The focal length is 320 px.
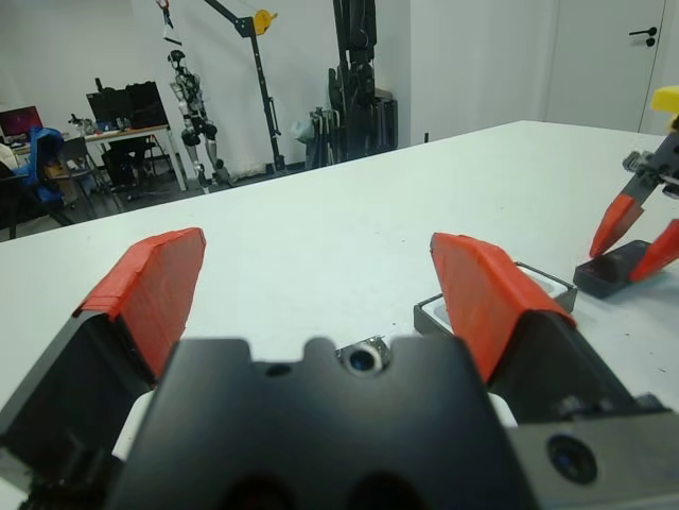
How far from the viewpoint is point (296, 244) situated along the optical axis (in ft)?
1.21

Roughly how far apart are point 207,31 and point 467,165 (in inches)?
94.61

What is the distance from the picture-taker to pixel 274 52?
2.32 m

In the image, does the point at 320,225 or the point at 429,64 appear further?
the point at 429,64

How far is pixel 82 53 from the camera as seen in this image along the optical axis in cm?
275.3

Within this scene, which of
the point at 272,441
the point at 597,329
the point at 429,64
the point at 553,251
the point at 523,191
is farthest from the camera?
the point at 429,64

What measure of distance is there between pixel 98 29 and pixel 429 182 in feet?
11.69

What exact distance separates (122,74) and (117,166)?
0.83 meters

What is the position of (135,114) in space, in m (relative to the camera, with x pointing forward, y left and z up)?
(2.603, 1.506, 1.252)

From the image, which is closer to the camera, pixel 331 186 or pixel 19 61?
pixel 331 186

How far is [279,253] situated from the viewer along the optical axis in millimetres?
356

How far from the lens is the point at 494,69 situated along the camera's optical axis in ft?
6.36

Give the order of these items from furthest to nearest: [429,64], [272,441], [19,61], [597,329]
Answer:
1. [19,61]
2. [429,64]
3. [597,329]
4. [272,441]

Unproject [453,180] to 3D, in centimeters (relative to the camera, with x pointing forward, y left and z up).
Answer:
(51.8, -21.8, 14.1)

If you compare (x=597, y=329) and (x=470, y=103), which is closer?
(x=597, y=329)

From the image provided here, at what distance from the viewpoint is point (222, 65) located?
230.0cm

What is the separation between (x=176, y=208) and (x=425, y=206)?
1.290 ft

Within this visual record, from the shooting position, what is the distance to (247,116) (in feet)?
8.13

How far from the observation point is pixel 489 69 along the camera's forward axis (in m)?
1.94

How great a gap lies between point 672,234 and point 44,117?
162.73 inches

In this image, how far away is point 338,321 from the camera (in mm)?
249

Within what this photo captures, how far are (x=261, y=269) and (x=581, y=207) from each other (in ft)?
1.27

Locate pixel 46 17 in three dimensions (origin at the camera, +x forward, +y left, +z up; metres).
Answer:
(2.588, 2.325, 2.124)
